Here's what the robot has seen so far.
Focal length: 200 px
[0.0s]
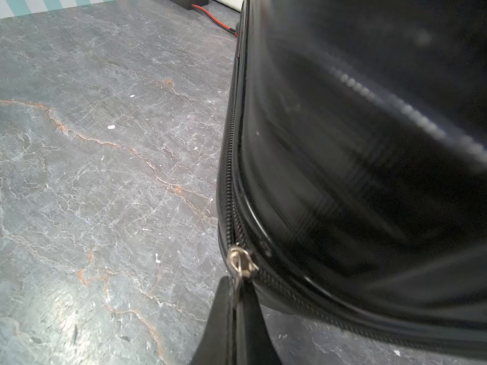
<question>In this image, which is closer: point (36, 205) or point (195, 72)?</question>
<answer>point (36, 205)</answer>
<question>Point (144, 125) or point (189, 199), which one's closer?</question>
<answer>point (189, 199)</answer>
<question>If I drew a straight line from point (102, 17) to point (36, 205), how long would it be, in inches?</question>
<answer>15.5</answer>
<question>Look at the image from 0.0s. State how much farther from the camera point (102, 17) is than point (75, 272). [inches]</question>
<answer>8.9</answer>
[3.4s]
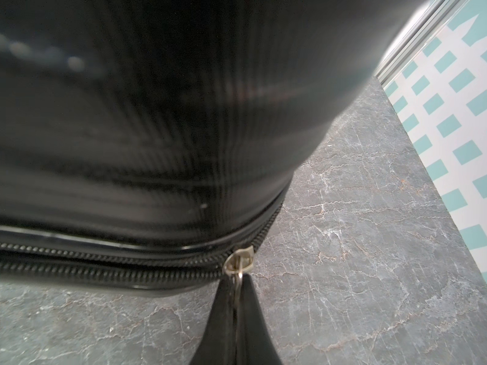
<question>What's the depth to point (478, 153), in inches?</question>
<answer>13.8</answer>
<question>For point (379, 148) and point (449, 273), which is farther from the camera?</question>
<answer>point (379, 148)</answer>
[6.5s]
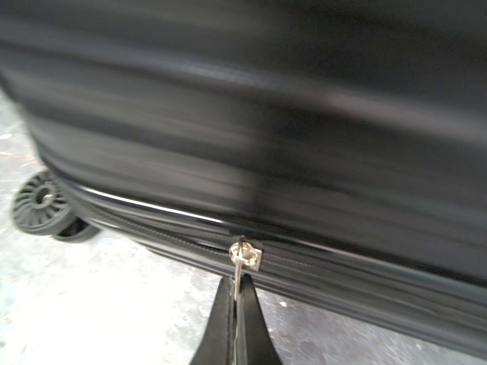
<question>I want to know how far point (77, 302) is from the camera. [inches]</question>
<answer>6.3</answer>
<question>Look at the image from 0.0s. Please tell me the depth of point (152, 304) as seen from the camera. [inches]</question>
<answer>6.4</answer>
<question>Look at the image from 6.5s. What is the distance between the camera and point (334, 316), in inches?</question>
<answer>6.9</answer>
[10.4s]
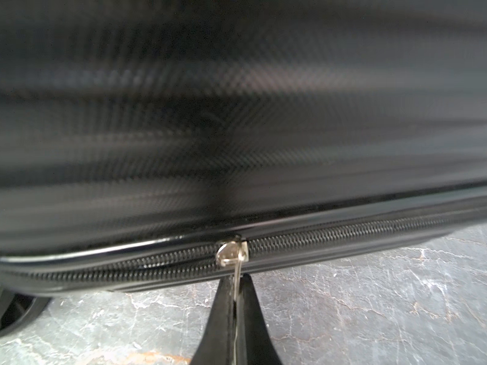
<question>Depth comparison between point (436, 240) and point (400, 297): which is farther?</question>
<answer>point (436, 240)</answer>
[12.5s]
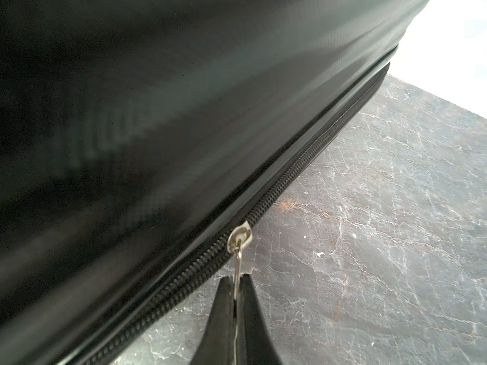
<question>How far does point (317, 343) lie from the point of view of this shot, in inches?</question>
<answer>6.7</answer>
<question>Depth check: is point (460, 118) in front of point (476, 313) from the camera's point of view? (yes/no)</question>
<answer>no</answer>
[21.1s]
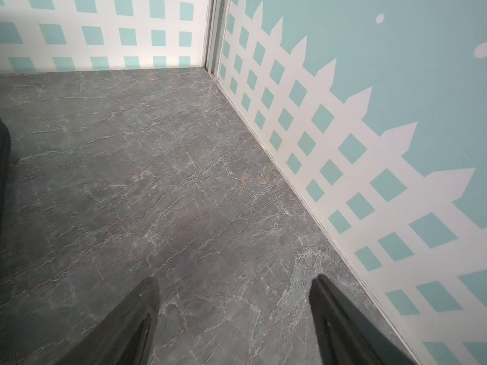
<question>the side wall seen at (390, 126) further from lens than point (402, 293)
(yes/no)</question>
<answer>no</answer>
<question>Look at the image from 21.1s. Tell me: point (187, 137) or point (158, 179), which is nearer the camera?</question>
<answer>point (158, 179)</answer>
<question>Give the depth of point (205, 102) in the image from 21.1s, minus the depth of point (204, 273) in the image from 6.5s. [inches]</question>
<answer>9.3</answer>
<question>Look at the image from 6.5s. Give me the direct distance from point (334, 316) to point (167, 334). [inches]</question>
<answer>5.3</answer>
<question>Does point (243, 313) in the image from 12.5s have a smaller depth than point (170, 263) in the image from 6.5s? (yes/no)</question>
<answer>yes</answer>
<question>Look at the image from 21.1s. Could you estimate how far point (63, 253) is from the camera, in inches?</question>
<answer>8.1</answer>
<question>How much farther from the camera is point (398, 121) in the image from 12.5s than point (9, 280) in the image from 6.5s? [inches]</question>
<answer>7.4</answer>
